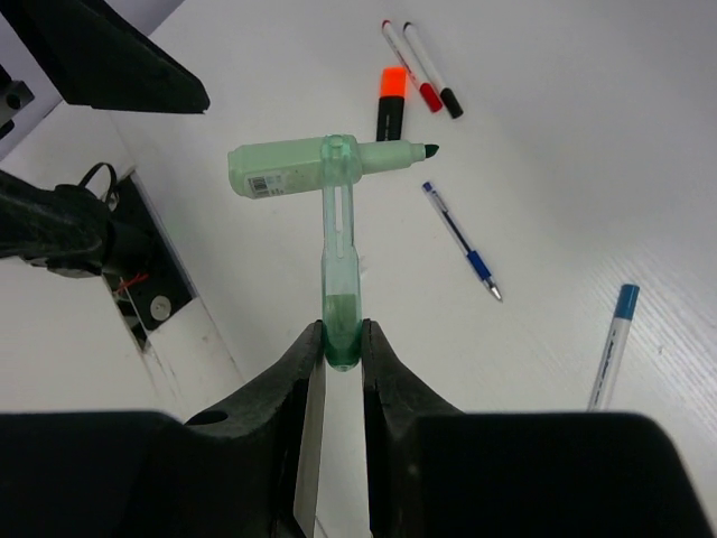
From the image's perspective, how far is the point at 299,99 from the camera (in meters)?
0.507

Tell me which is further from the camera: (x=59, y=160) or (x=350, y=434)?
(x=59, y=160)

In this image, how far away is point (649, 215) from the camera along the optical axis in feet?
1.229

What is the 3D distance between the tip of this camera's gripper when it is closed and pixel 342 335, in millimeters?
8

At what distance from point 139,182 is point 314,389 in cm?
56.7

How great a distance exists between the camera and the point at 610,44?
0.403 metres

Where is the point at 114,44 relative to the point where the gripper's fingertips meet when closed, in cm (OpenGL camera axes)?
(-9.0, 10.7, -2.0)

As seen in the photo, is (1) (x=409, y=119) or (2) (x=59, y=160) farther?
(2) (x=59, y=160)

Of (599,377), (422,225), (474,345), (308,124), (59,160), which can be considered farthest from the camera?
(59,160)

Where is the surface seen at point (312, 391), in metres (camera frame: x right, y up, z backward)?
(-0.011, -0.026, -0.096)

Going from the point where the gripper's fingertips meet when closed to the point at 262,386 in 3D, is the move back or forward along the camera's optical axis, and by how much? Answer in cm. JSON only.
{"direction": "back", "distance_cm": 5.9}

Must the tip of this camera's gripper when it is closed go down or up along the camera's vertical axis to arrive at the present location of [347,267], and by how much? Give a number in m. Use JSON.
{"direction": "up", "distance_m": 0.021}

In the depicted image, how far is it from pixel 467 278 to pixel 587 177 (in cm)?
13.9

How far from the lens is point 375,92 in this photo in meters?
0.476

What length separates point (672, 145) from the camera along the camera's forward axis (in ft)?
1.231

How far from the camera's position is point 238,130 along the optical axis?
0.532 m

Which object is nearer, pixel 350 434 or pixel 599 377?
pixel 599 377

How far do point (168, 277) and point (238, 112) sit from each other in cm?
21.6

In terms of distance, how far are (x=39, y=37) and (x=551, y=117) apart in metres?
0.391

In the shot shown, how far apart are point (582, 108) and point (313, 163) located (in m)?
0.344

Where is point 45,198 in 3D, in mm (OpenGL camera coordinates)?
(-298, 69, -414)

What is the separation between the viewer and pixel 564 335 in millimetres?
385

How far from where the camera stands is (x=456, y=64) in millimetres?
449

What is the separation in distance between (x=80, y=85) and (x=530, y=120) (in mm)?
369

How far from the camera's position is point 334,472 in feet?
1.438

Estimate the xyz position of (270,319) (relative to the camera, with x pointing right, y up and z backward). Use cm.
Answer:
(-9.8, -5.2, -48.4)

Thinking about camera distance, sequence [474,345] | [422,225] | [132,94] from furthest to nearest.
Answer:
[422,225] > [474,345] > [132,94]
